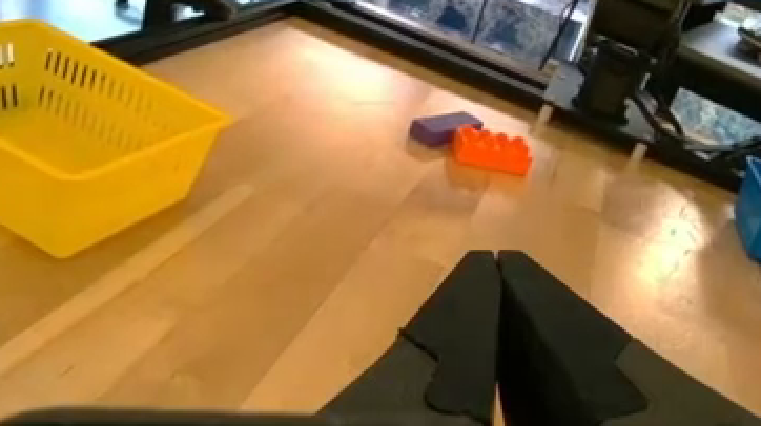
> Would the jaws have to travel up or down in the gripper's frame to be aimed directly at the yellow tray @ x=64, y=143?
down
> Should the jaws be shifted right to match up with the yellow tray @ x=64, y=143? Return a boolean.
false
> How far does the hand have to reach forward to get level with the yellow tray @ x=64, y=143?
0.29m
